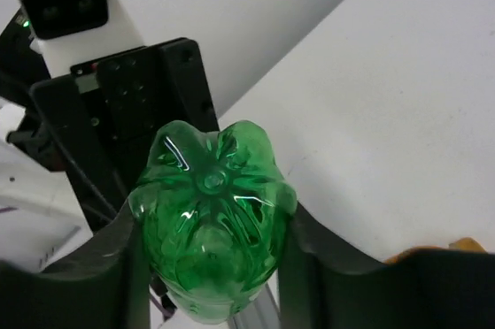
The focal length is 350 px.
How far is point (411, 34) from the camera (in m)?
0.552
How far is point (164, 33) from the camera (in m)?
0.753
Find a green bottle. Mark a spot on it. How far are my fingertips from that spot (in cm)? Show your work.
Where the fingertips would meet: at (218, 199), depth ≈ 14.9 cm
Green bottle: at (213, 202), depth ≈ 10.6 cm
Ahead = object depth − fingertip depth = 10.6 − 14.9 = -4.3 cm
Right of the fingertips ≈ -0.1 cm
Down from the fingertips ≈ -0.6 cm
Total distance = √(ahead² + right² + down²) = √((-4.3)² + (-0.1)² + (-0.6)²) = 4.3 cm
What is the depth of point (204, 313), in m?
0.120
